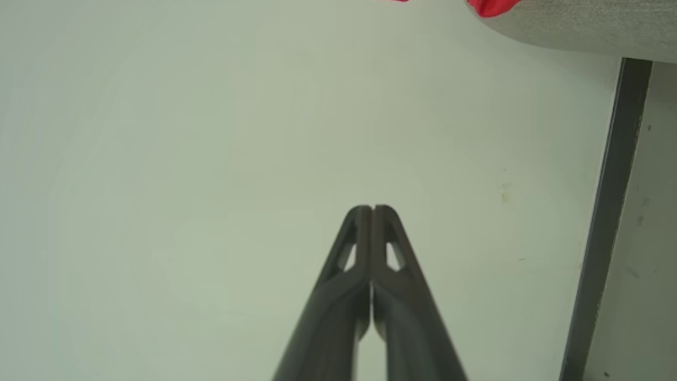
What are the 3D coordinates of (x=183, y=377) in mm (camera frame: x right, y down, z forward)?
(-268, 325, 741)

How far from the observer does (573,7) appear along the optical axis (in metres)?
0.244

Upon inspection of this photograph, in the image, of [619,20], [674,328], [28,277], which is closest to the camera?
[619,20]

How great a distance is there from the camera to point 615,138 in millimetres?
616

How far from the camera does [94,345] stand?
70.6 cm

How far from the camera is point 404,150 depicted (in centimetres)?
61.2

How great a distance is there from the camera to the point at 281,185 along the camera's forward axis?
62.4 centimetres

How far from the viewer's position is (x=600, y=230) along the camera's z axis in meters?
0.676

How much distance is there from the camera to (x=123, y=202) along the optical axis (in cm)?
61.8

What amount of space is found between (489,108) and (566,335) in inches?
19.67

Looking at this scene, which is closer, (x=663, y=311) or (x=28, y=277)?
(x=663, y=311)

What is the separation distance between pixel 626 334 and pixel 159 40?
855 mm

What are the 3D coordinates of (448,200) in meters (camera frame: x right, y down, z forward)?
(0.175, 0.015, 0.646)

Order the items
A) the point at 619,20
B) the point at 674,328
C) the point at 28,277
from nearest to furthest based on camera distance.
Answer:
the point at 619,20 → the point at 674,328 → the point at 28,277

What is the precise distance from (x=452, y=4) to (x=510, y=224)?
0.356 m

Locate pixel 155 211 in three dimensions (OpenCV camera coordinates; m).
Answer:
(-0.261, 0.030, 0.627)

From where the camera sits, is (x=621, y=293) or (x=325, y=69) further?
(x=621, y=293)

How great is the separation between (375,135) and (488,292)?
14.16 inches

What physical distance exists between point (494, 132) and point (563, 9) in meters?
0.365

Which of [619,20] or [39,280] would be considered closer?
[619,20]

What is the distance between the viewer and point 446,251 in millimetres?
680

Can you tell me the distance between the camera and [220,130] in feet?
1.936

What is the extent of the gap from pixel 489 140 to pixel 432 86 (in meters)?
0.124
